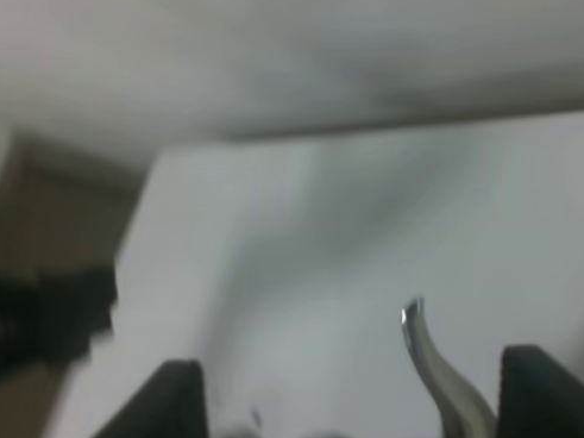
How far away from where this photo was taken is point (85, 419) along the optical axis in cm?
73.5

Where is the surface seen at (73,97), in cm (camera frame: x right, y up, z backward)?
(-20.8, 11.6, -70.1)

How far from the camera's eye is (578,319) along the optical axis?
28.2 cm

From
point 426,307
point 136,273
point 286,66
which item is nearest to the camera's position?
point 426,307

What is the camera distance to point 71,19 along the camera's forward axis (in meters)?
0.505

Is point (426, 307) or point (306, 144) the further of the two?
point (306, 144)

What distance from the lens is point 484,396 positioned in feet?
1.011

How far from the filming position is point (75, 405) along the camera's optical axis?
0.783m

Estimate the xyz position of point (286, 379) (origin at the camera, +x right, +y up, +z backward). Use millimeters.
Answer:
(-4, -99, -452)

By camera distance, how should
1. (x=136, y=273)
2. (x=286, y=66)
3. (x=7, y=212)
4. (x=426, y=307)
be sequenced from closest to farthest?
(x=426, y=307) < (x=286, y=66) < (x=136, y=273) < (x=7, y=212)

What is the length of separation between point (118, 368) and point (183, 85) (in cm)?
30.7

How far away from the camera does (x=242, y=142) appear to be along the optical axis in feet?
2.194

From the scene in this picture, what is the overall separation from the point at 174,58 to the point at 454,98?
205 millimetres

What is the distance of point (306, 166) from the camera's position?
52.7 cm

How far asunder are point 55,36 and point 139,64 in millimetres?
65

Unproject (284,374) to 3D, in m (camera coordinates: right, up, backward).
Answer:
(-0.004, -0.097, -0.455)

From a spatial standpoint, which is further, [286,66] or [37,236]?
[37,236]

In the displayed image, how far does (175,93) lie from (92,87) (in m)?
0.101

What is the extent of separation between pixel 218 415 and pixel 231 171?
0.225 m

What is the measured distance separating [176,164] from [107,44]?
27.2cm

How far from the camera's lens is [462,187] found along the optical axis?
0.369 m

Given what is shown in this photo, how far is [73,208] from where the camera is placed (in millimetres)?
1019

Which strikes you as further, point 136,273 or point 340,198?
point 136,273
